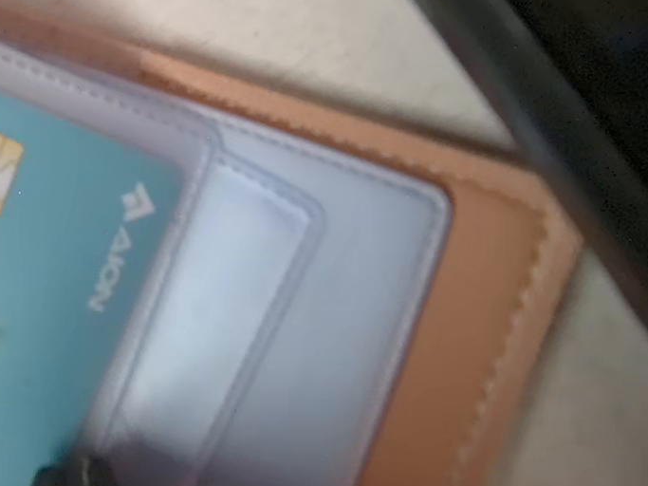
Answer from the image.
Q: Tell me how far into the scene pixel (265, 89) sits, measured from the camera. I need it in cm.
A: 9.2 centimetres.
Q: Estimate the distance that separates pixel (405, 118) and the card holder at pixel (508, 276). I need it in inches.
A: 0.9 inches.
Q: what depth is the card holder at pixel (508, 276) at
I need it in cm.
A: 9.9 centimetres.
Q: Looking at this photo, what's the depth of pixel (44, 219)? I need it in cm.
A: 8.1 centimetres.
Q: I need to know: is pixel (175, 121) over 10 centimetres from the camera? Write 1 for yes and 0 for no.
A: 0
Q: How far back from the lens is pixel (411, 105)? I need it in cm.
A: 9.8 centimetres.
